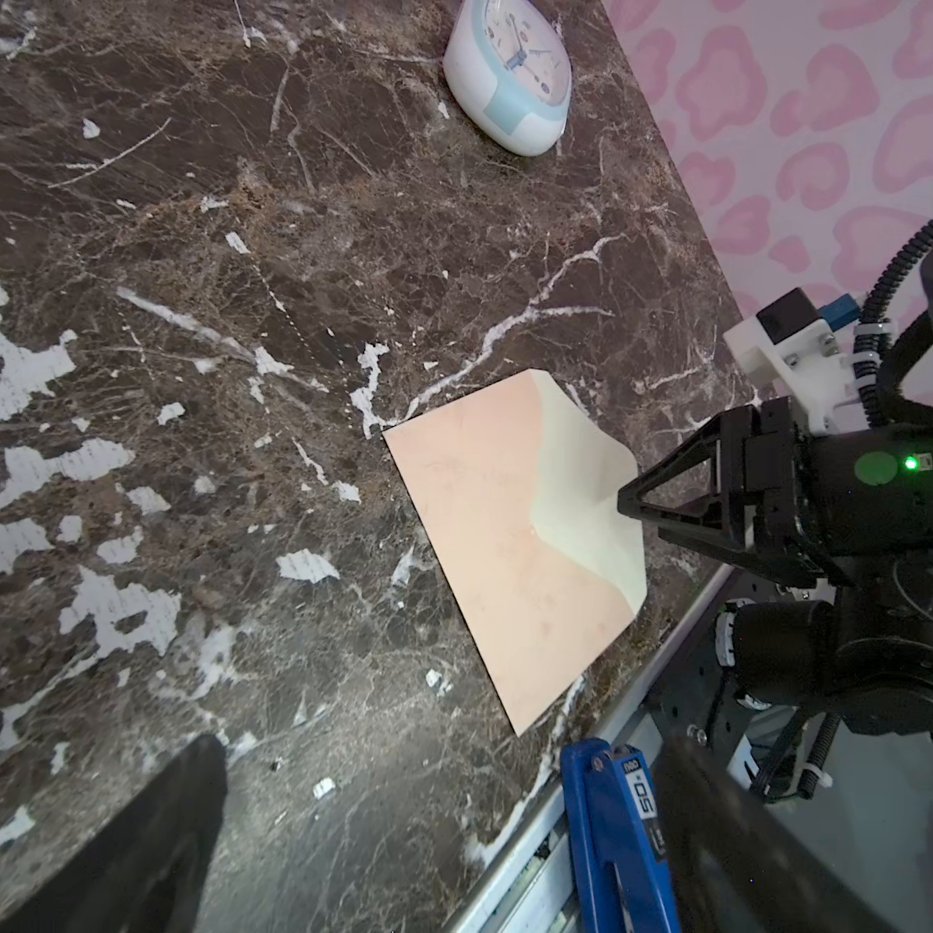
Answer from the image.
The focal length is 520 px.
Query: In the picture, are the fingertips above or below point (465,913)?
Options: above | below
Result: above
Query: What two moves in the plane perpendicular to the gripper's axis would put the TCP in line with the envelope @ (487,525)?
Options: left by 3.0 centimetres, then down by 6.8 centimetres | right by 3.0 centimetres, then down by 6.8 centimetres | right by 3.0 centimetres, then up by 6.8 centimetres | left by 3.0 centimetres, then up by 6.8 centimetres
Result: right by 3.0 centimetres, then down by 6.8 centimetres
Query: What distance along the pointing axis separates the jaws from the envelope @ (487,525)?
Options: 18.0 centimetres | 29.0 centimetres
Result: 18.0 centimetres
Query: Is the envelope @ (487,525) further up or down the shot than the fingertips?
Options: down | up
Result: up
